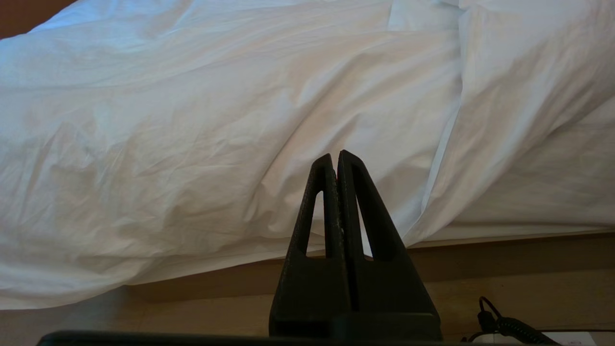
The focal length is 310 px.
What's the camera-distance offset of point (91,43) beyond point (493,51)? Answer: 23.1 centimeters
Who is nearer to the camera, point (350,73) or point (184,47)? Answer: point (350,73)
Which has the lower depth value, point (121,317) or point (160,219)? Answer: point (160,219)
